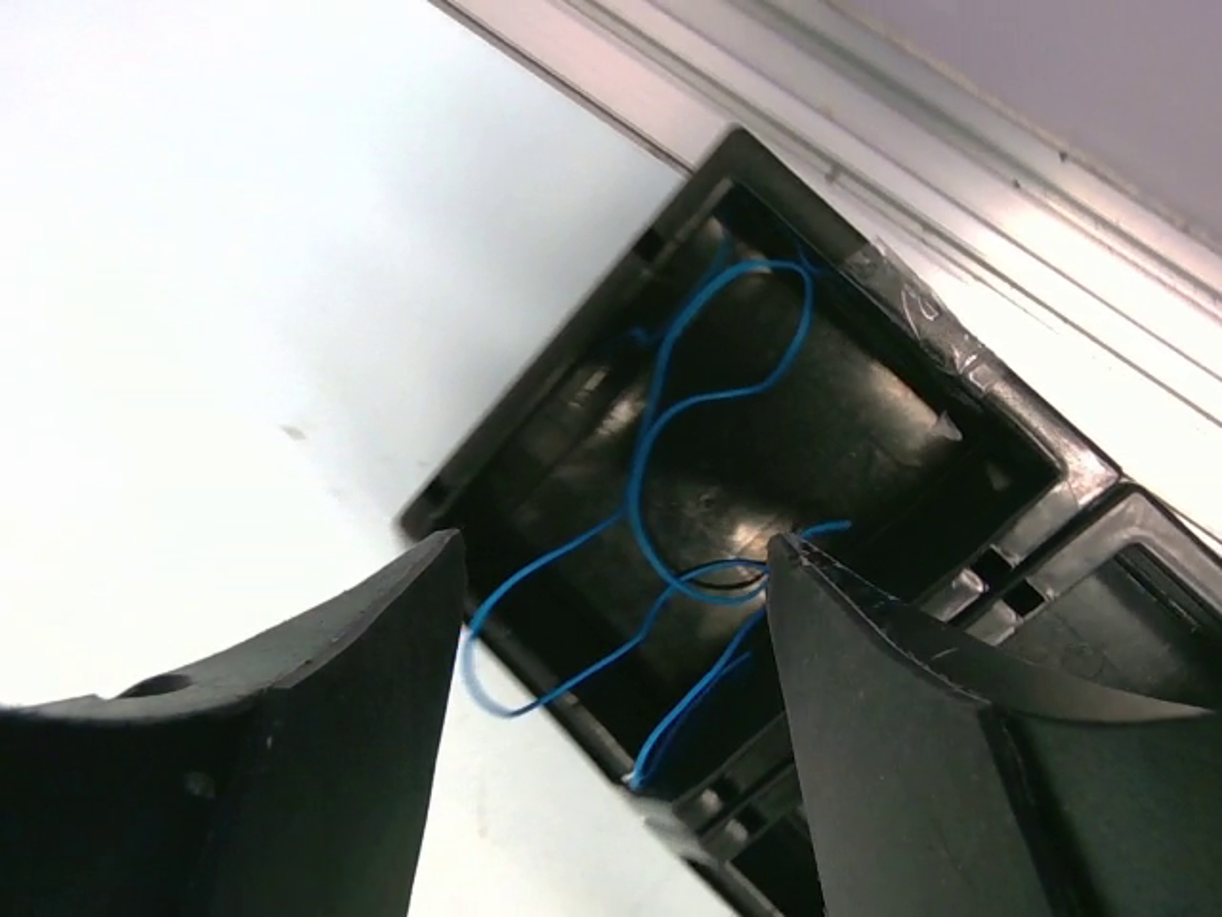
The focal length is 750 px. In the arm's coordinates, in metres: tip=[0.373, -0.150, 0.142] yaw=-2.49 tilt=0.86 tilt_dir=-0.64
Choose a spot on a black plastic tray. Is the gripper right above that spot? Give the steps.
Black plastic tray: at (902, 430)
Going straight down, the gripper lands at: (723, 487)
Gap right in the image ≈ 0.059 m
Gap up in the image ≈ 0.019 m
Image right, in the arm's axes = (cos(yaw), sin(yaw)) = (cos(-2.49), sin(-2.49)) = (-0.795, -0.606)
Image up, in the arm's axes = (-sin(yaw), cos(yaw)) = (0.606, -0.795)
Move = gap right × image right + gap up × image up = 0.059 × (-0.795, -0.606) + 0.019 × (0.606, -0.795) = (-0.035, -0.051) m
New position = tip + move = (0.373, -0.150) + (-0.035, -0.051) = (0.338, -0.201) m
Length of the move = √((-0.035)² + (-0.051)²) = 0.062 m
Lined up (within 0.02 m)? 0.062 ≥ 0.02, so no
